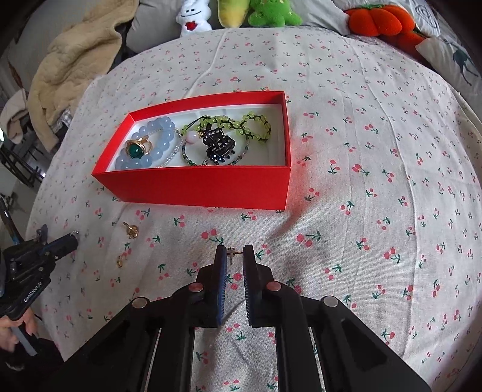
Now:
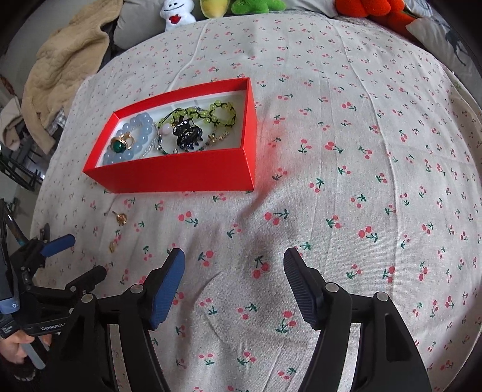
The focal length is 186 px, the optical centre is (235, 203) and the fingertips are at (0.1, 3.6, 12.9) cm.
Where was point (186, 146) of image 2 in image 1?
[217, 157]
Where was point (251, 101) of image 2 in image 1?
[286, 116]
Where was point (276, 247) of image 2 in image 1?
[309, 269]
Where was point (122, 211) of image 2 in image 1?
[133, 223]
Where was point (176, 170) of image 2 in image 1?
[204, 183]
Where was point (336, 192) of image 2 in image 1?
[365, 215]
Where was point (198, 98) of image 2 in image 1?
[227, 107]
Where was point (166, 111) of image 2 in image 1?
[189, 117]
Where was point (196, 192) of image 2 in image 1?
[222, 208]
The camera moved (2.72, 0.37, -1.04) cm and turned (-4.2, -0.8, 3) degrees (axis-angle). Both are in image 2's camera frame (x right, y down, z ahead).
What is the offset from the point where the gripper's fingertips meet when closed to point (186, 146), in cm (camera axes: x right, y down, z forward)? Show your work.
In image 1: (217, 157)
Lens distortion: too large to triangulate
Estimated depth ~ 14.8 cm
Right of the camera ~ -4.1 cm
Down from the camera ~ -4.9 cm
From the fingertips = (right, down, depth) - fingertips = (-4.1, -4.9, 14.8) - (0.1, 3.6, 12.9) = (-4.2, -8.5, 1.9) cm
Between the fingers? no
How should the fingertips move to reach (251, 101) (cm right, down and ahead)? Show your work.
In image 1: (286, 116)
Lens distortion: too large to triangulate
Estimated depth ~ 14.8 cm
Right of the camera ~ 1.4 cm
Down from the camera ~ -9.2 cm
From the fingertips = (right, down, depth) - fingertips = (1.4, -9.2, 14.8) - (0.1, 3.6, 12.9) = (1.3, -12.8, 1.9) cm
Between the fingers? no
